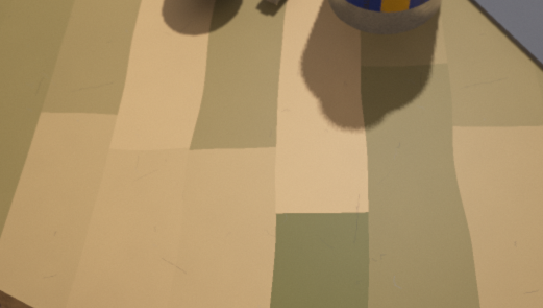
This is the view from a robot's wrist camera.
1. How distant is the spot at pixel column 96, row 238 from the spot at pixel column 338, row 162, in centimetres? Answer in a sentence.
In the real scene, the spot at pixel column 338, row 162 and the spot at pixel column 96, row 238 are separated by 10.8cm, point to point.
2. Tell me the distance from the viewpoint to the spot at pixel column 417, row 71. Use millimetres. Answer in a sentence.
From the lens, the spot at pixel column 417, row 71 is about 251mm away.
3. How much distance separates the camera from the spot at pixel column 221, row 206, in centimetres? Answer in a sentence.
The distance from the camera to the spot at pixel column 221, row 206 is 22.5cm.
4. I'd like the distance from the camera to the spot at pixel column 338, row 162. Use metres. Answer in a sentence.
The distance between the lens and the spot at pixel column 338, row 162 is 0.231m.
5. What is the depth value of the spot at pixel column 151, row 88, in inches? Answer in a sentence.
From the viewpoint of this photo, the spot at pixel column 151, row 88 is 10.3in away.
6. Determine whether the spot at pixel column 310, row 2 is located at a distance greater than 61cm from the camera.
No
